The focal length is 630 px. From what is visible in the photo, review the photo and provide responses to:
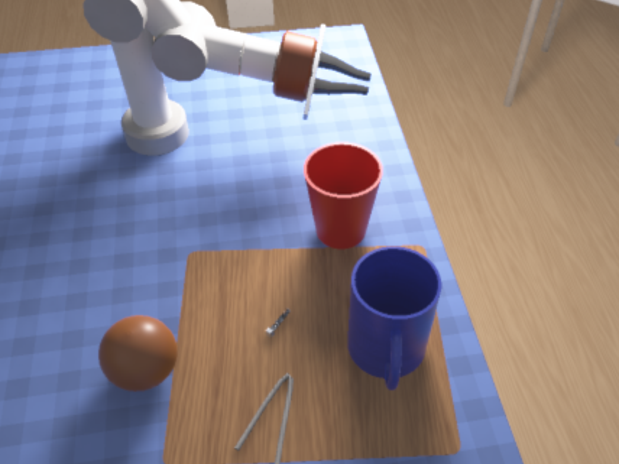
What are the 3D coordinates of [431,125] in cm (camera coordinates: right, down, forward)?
(40.2, -35.0, 205.9)

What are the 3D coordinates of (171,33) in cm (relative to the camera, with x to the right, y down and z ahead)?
(-15.5, -22.3, 72.9)

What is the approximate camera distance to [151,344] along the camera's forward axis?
58.4cm

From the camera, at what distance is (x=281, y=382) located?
62.3 cm

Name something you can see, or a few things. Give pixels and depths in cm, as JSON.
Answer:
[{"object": "ball", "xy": [138, 353], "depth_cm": 57.7}, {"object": "cup", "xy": [342, 178], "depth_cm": 74.2}, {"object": "mug", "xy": [398, 295], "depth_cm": 65.1}]

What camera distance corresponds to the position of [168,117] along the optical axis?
842mm

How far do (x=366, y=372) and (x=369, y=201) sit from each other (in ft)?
0.600

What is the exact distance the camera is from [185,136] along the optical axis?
0.862 metres

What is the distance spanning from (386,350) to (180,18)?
44.5 centimetres

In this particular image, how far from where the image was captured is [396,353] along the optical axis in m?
0.543

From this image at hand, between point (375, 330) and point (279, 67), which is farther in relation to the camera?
point (279, 67)

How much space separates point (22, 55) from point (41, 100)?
0.124 metres

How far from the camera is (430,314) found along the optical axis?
0.560 metres

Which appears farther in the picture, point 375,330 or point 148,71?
point 148,71

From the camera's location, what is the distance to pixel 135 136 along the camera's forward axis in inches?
32.62

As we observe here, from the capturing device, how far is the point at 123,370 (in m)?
0.577

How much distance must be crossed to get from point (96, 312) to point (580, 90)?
6.506 ft
